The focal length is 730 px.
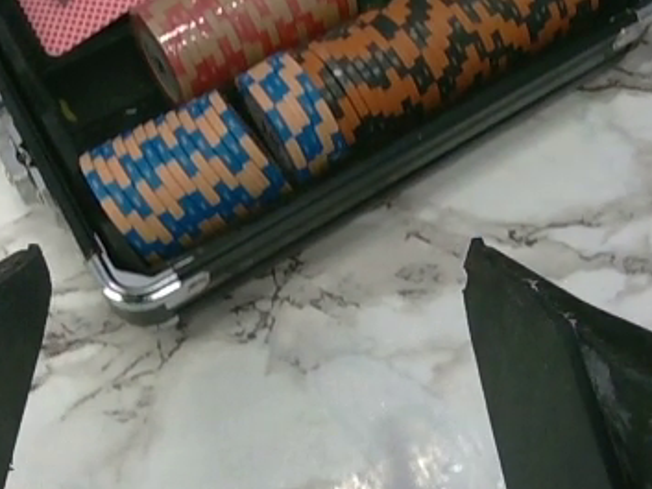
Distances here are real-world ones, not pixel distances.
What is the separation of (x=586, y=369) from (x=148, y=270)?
12.9 cm

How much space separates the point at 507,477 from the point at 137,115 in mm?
176

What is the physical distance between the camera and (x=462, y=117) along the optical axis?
8.87 inches

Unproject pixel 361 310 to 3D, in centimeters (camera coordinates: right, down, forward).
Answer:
(1.1, 2.0, 22.9)

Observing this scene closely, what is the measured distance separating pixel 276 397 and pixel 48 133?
0.336 feet

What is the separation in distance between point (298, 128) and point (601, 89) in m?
0.130

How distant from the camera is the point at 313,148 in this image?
0.208 metres

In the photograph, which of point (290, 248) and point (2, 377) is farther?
point (290, 248)

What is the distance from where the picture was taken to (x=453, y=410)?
0.217 meters

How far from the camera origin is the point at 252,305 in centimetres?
22.8

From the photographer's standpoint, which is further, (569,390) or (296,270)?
(296,270)

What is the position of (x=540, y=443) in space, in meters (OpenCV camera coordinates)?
(0.032, 0.030, 0.114)

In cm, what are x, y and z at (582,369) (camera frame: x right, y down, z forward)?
(3.3, 1.6, 9.6)

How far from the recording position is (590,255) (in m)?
0.240

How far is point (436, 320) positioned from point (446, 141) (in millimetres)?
55

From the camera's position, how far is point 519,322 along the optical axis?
121 millimetres

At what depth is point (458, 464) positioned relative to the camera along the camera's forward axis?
21.0 cm

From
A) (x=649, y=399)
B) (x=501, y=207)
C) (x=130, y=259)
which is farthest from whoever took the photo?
(x=501, y=207)

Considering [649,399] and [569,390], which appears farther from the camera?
[569,390]

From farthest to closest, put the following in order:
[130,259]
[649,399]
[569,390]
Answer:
[130,259]
[569,390]
[649,399]

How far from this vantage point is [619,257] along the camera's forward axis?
0.240 m

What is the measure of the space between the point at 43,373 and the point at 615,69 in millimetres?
228

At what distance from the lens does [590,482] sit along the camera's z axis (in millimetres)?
96
